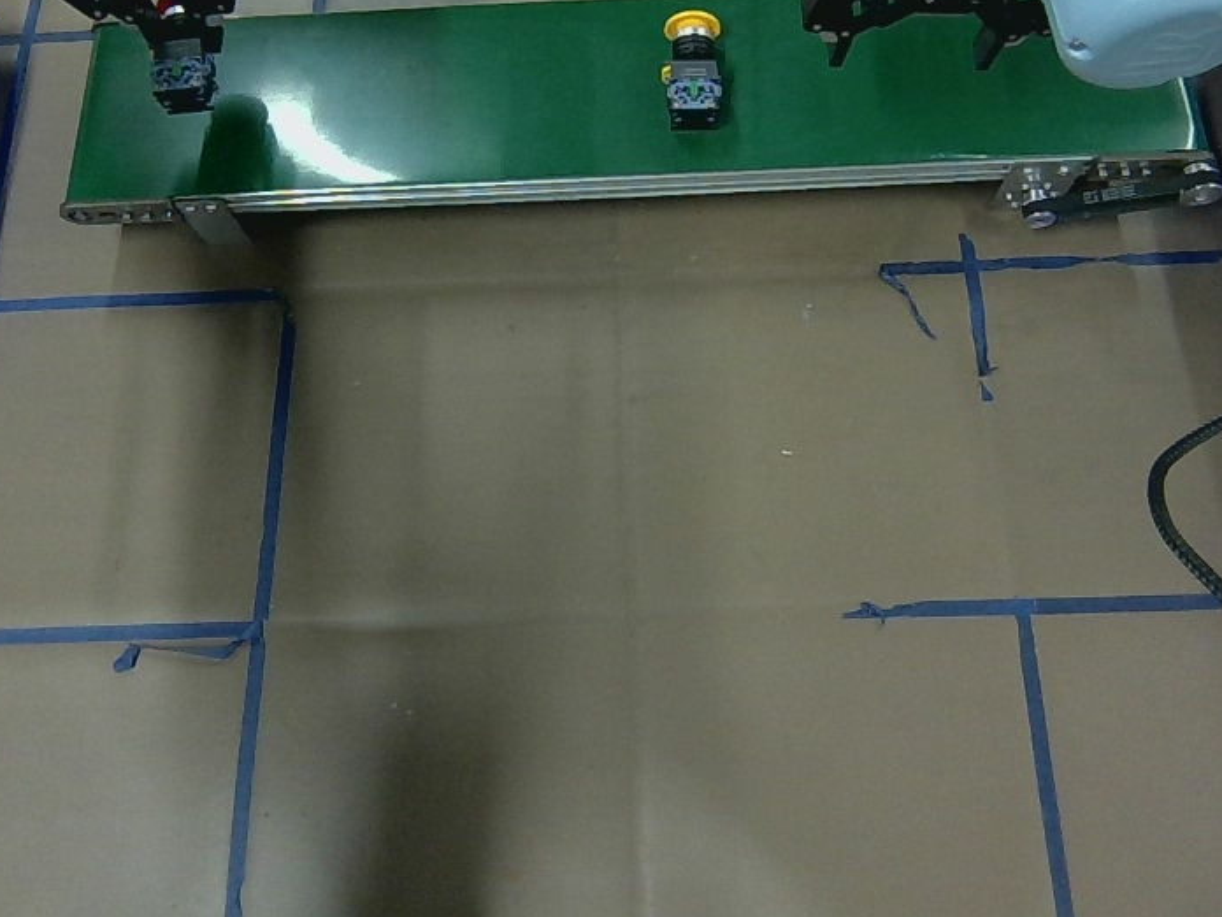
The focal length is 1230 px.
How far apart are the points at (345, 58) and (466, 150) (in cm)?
12.4
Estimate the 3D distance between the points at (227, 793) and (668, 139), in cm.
50.8
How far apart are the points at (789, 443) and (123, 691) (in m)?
0.460
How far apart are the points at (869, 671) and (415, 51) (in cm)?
53.0
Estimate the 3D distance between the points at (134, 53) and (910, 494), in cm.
63.8
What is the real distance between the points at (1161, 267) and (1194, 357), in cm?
7.0
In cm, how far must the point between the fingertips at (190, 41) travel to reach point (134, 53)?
9.7
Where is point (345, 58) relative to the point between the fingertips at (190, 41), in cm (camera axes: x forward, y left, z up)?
6.4, -9.2, 0.1
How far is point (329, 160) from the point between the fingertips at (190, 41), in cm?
12.1
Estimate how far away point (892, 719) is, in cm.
75.1
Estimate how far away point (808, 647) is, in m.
0.773
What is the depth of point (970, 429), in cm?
82.7
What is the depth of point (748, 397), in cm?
84.4
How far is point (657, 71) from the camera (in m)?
0.871
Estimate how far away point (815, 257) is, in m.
0.885
